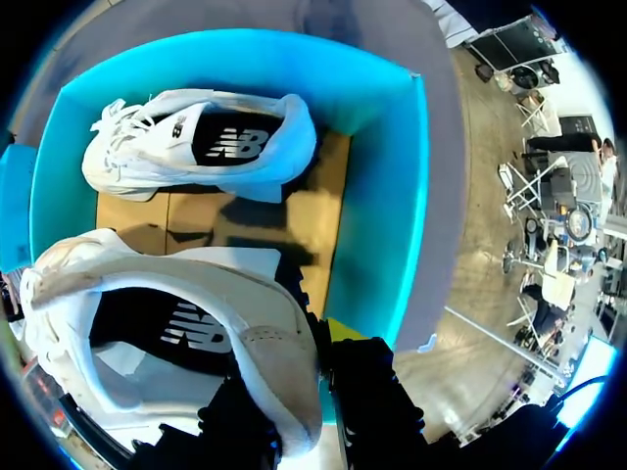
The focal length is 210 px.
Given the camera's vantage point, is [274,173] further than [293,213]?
No

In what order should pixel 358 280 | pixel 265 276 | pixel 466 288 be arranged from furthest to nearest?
1. pixel 466 288
2. pixel 358 280
3. pixel 265 276

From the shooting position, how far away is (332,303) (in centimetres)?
23.2

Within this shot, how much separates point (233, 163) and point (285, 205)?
7.9 centimetres

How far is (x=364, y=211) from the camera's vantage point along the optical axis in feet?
0.605

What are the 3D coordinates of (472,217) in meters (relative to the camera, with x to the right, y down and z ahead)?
(1.287, -0.175, 1.286)

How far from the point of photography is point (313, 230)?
24.1 cm

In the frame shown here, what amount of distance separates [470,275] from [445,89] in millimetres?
1683

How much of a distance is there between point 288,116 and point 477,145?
77.48 inches

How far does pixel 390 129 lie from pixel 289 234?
154mm

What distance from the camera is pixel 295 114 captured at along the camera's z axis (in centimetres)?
10.4

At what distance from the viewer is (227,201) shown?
0.218 m

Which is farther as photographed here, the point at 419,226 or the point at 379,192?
the point at 379,192

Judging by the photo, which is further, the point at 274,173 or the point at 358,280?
the point at 358,280

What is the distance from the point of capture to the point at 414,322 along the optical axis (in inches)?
12.04

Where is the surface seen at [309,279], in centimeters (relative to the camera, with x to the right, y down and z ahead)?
(-0.3, 4.8, 24.8)

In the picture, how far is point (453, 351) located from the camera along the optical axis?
1.539 meters

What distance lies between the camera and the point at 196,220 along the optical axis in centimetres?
21.3

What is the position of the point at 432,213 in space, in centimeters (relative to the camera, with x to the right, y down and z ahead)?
(18.7, -4.0, 28.1)

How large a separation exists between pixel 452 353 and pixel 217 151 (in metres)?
2.436

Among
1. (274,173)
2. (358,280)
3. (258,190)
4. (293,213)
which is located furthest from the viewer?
(293,213)

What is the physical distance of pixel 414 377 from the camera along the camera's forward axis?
1.461m

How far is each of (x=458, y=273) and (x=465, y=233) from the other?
12.74 inches
